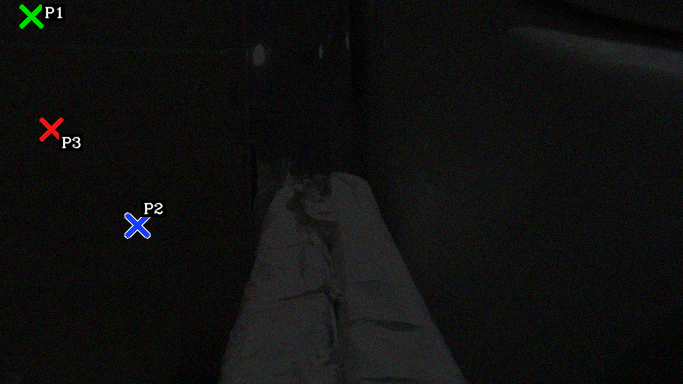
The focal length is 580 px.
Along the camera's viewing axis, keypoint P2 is 49 cm out.
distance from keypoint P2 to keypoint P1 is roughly 20 cm
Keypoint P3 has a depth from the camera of 42 cm.
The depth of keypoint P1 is 37 cm.
